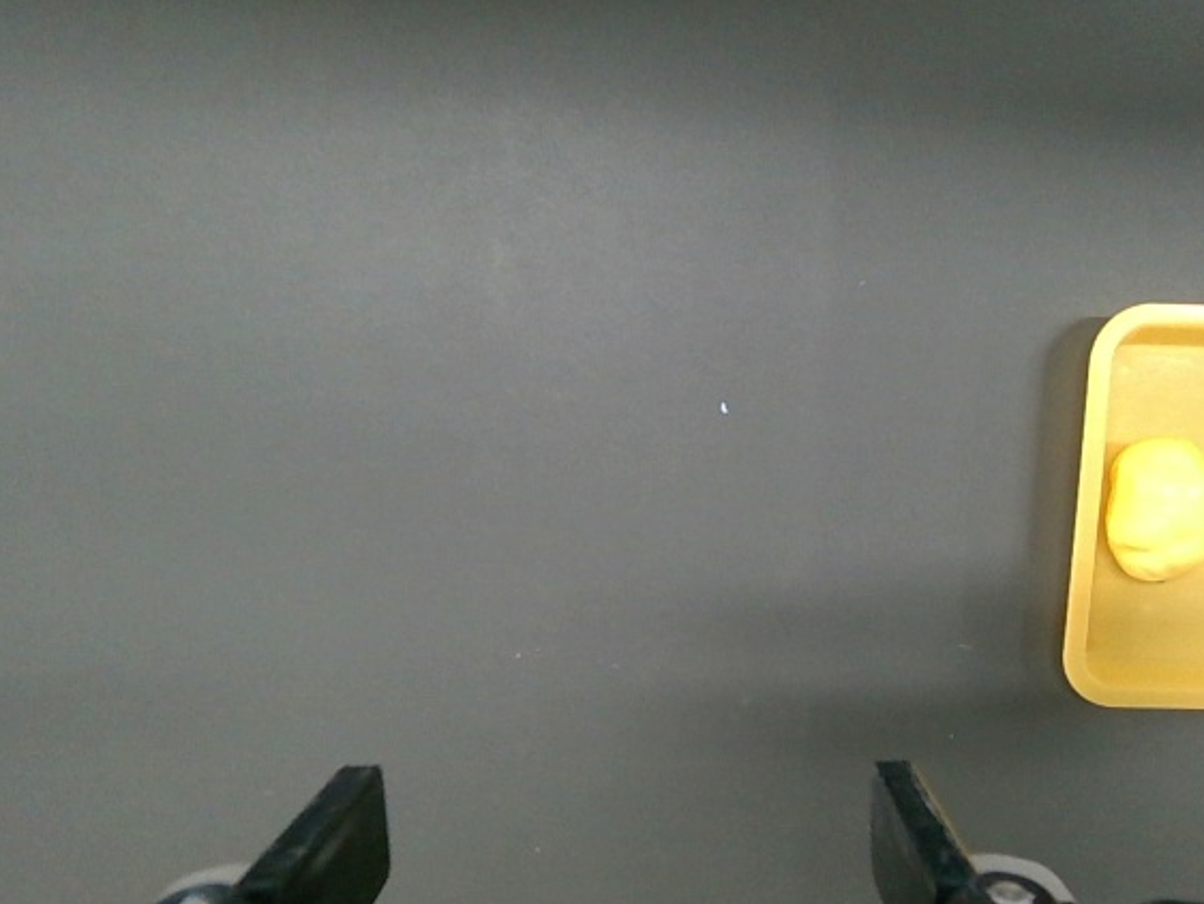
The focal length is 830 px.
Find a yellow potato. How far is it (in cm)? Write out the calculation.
Position in the image: (1164, 506)
Endpoints: (1164, 438), (1164, 579)
Span in the image = 579 − 438 = 141 px
Physical span ≈ 8.9 cm
Distance = focal length × physical span ÷ span in the image = 830 × 8.9 ÷ 141 = 52.4 cm
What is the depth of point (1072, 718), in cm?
58.4
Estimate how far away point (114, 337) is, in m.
0.55
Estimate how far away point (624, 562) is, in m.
0.57
